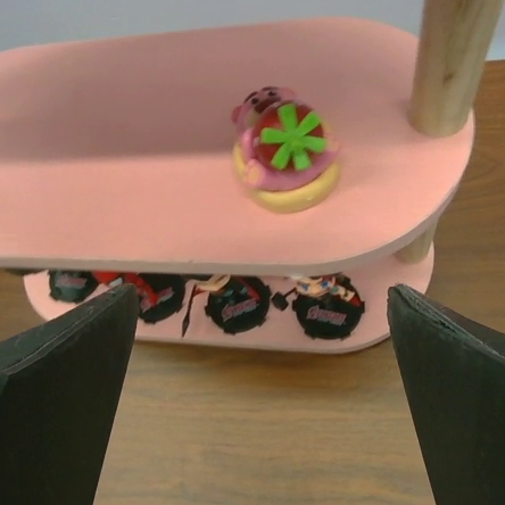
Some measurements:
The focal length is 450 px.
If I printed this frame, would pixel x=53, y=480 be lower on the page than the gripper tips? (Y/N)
Y.
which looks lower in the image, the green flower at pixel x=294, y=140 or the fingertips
The fingertips are lower in the image.
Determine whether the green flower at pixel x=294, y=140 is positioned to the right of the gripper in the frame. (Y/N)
Y.
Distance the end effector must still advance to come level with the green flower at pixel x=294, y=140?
Estimated 6.8 centimeters.
